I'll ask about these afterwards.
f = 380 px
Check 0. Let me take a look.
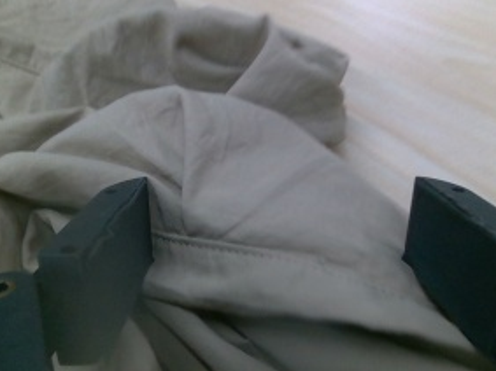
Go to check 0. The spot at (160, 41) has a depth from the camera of 7 inches.
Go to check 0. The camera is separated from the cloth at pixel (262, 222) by 4 inches.
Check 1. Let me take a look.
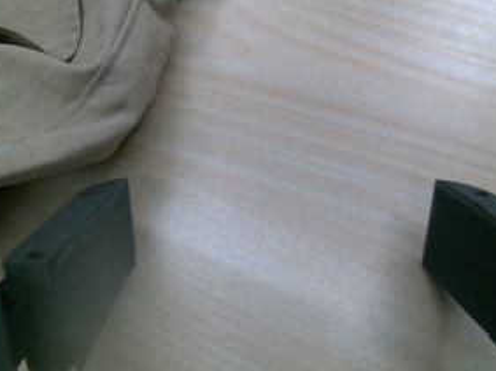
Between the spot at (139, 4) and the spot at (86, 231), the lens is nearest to the spot at (86, 231).
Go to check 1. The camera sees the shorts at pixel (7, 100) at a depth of 4 inches.
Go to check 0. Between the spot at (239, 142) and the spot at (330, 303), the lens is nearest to the spot at (330, 303).
